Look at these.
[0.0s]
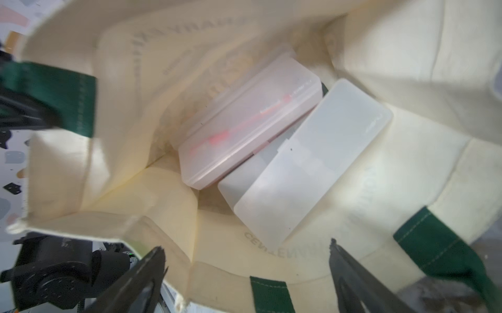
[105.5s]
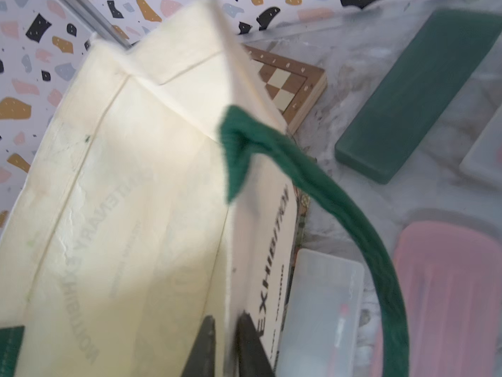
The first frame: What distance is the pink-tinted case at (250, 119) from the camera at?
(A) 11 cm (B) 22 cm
(B)
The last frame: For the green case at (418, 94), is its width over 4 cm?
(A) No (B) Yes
(B)
